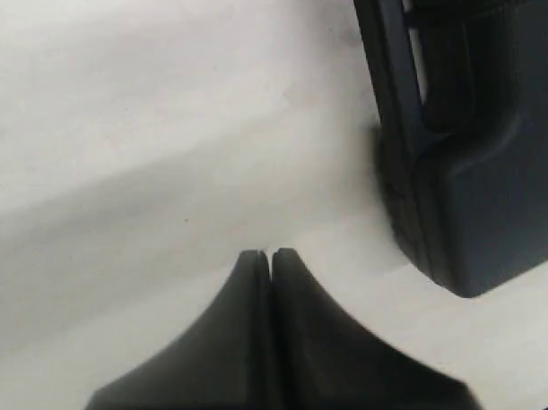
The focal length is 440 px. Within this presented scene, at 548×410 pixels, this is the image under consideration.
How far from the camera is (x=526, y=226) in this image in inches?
9.19

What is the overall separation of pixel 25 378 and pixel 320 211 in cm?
17.2

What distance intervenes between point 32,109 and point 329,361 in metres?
0.178

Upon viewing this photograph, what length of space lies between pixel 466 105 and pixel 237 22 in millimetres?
116

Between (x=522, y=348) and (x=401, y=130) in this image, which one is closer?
(x=401, y=130)

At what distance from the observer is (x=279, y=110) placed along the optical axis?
219mm

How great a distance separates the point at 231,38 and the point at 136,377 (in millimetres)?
172

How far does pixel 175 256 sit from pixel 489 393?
0.251 meters

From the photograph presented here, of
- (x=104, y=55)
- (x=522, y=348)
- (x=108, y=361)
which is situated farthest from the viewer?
(x=522, y=348)

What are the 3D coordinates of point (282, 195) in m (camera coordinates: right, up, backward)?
(0.004, 0.005, -0.234)

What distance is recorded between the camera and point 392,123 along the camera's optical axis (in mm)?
212

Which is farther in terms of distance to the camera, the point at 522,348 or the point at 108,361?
the point at 522,348

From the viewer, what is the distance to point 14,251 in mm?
205

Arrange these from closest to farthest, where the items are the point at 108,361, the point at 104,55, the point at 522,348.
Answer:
the point at 104,55, the point at 108,361, the point at 522,348

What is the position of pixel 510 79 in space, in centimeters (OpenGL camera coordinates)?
(10.5, 5.6, -19.8)

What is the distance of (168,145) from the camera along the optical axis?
0.687 ft

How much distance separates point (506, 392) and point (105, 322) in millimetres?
284

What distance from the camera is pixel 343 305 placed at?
0.268 meters

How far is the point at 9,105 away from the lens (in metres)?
0.186

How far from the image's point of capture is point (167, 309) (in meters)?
0.236

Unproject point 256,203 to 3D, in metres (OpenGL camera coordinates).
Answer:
(-0.009, 0.001, -0.231)

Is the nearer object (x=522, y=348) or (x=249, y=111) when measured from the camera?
(x=249, y=111)

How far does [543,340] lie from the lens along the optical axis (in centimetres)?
32.5
